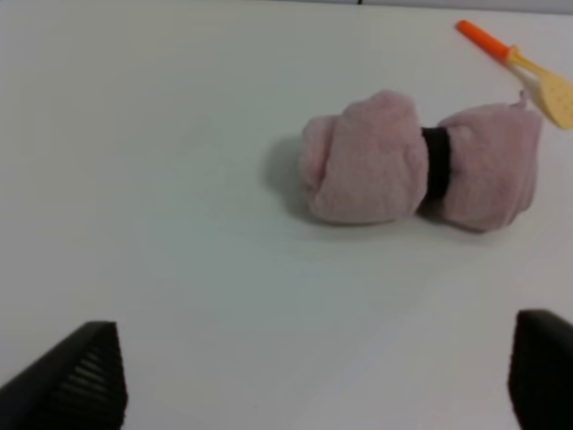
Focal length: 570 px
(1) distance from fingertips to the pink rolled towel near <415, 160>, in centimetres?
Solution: I'd put it at 34.3 centimeters.
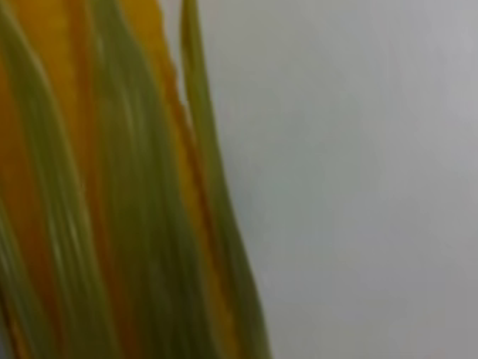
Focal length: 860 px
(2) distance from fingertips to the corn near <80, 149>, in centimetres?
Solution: I'd put it at 3.1 centimeters.
